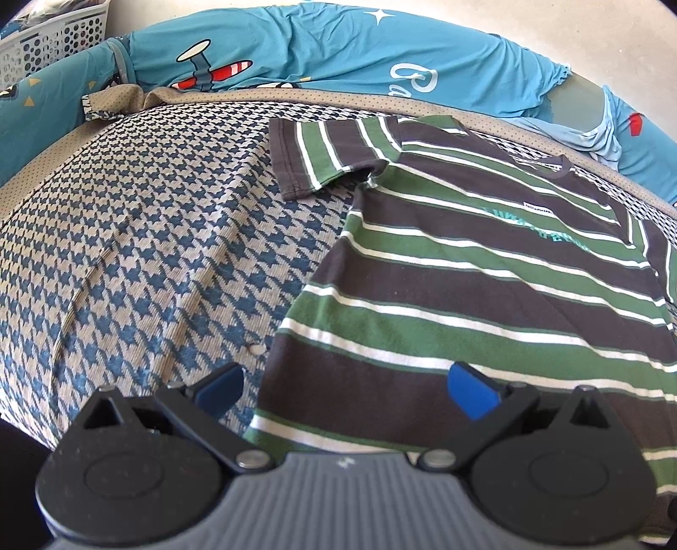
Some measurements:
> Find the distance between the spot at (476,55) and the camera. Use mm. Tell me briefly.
The camera is 377 mm from the spot at (476,55).
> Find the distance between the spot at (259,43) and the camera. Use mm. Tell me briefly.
The camera is 402 mm from the spot at (259,43).
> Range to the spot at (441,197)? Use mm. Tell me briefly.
I'd estimate 285 mm.
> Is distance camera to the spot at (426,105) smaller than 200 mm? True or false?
false
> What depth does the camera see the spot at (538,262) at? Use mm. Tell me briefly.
239 mm.
